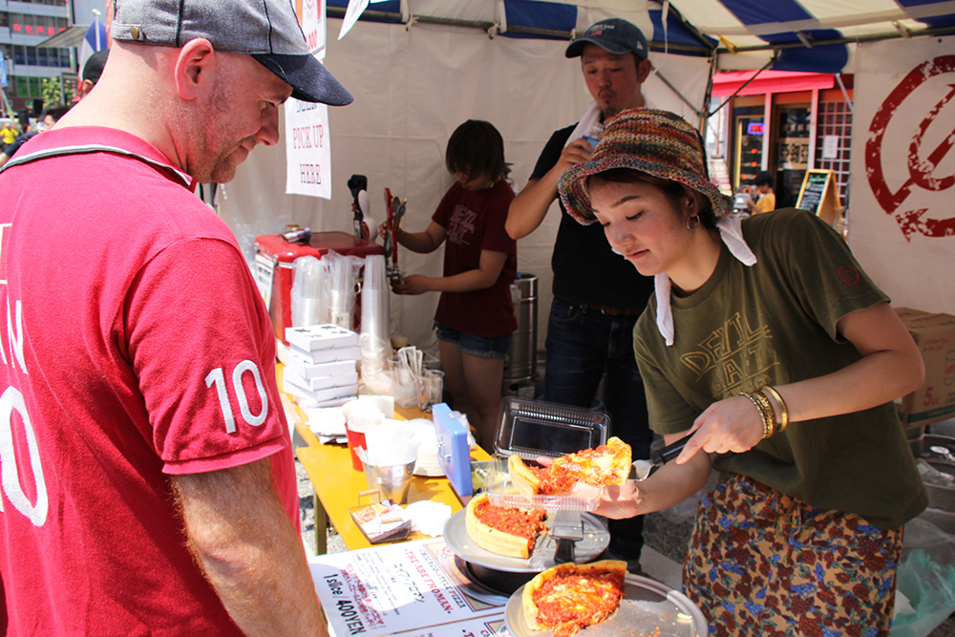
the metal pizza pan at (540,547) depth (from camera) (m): 1.61
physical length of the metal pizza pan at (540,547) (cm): 28
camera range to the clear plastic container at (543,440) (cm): 172
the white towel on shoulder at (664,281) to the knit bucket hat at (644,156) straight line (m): 0.26
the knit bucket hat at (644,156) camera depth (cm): 153
